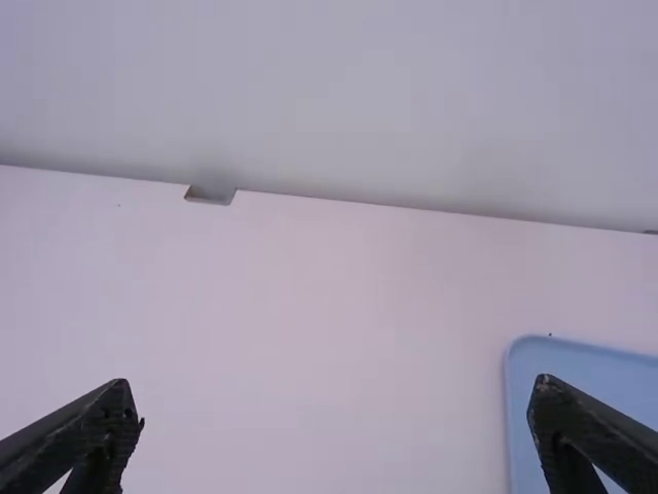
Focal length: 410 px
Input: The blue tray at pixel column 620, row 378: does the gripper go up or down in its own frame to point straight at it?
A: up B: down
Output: B
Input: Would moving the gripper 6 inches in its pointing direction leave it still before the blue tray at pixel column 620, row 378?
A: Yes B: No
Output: A
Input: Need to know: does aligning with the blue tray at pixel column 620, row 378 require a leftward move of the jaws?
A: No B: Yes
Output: A
